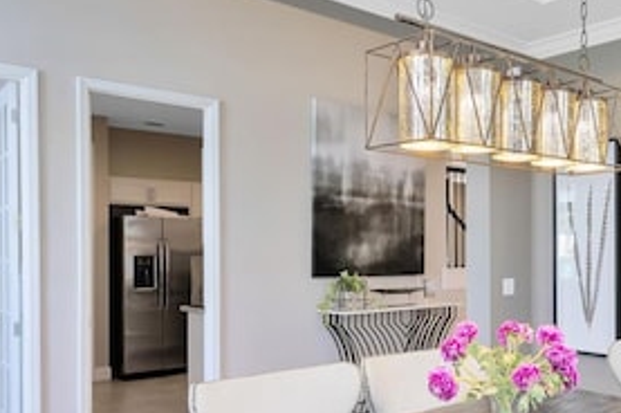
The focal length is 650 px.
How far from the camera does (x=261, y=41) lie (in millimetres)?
4916

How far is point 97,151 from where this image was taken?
7.72 m

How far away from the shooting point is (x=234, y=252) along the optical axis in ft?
15.4

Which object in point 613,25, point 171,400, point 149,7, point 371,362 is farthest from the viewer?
point 171,400

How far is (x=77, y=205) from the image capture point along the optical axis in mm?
4395

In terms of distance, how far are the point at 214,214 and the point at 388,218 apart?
149 cm

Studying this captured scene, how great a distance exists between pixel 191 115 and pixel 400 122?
518 cm

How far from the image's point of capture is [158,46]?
180 inches

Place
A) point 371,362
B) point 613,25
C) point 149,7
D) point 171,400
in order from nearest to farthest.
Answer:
1. point 371,362
2. point 613,25
3. point 149,7
4. point 171,400

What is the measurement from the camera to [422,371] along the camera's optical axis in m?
2.56

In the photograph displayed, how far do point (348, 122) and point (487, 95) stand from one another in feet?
10.8

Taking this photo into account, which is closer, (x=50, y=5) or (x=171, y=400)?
(x=50, y=5)

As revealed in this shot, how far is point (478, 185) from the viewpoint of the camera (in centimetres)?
420

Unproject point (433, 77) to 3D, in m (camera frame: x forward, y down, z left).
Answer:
(1.82, -0.36, -0.35)

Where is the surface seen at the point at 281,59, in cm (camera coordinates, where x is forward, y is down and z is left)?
(499, -106, 16)

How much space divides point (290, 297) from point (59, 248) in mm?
1502

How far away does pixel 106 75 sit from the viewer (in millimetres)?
4428

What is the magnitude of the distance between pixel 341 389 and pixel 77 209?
2616 millimetres

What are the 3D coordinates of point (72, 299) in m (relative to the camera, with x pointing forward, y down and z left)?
(4.34, 0.58, 1.38)

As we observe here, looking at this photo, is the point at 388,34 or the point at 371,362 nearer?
the point at 371,362

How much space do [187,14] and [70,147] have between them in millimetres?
1141

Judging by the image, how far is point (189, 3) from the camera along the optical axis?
15.4 ft

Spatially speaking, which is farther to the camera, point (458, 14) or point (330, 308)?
point (330, 308)
